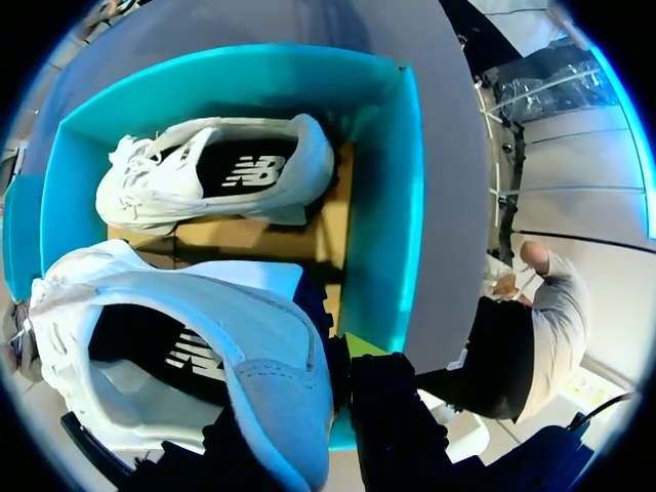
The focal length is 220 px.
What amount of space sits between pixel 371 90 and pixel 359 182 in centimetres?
9.7

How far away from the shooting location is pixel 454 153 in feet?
0.84

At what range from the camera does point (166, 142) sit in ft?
0.39

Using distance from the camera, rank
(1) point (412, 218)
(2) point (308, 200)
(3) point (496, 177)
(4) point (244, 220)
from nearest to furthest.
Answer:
(1) point (412, 218) → (2) point (308, 200) → (4) point (244, 220) → (3) point (496, 177)

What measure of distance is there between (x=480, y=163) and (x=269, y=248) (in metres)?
0.34

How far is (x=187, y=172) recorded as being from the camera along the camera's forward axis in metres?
0.12

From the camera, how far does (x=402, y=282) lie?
4.51 inches

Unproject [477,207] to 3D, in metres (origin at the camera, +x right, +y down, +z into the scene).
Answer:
(0.231, -0.067, 0.269)

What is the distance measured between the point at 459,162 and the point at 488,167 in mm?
74

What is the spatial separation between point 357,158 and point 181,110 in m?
0.20

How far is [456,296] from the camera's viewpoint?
11.11 inches

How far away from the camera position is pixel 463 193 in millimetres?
263

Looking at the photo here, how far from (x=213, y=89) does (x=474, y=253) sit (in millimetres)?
381

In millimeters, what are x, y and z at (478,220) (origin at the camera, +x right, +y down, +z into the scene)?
(234, -47, 272)

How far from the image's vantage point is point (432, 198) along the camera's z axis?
258 millimetres

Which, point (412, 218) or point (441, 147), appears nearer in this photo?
point (412, 218)

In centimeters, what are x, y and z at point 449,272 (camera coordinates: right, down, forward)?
(17.7, 3.0, 27.5)

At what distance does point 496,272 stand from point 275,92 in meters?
1.38

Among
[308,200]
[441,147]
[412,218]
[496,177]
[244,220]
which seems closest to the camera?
[412,218]

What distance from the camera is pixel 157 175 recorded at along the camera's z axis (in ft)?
0.40

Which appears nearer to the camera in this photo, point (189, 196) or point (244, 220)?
point (189, 196)

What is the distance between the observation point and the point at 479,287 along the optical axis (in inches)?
11.33

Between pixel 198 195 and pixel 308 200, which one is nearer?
pixel 198 195
